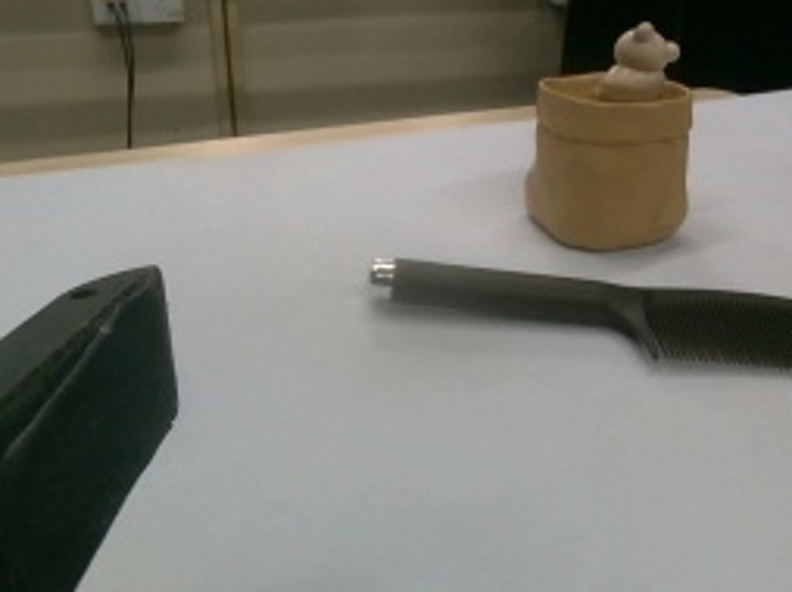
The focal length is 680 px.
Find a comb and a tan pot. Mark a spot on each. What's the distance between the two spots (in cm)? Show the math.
Comb: pixel (696, 325), depth: about 27.6 cm
Tan pot: pixel (603, 188), depth: about 32.8 cm
Difference across the image: about 6.5 cm
Depth difference = 32.8 - 27.6 = 5.2 cm
Straight-line distance = sqrt(difference across the image^2 + depth difference^2) = sqrt(6.5^2 + 5.2^2) = 8.3 cm
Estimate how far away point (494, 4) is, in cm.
170.3
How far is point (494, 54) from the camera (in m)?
1.769
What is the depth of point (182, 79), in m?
1.423
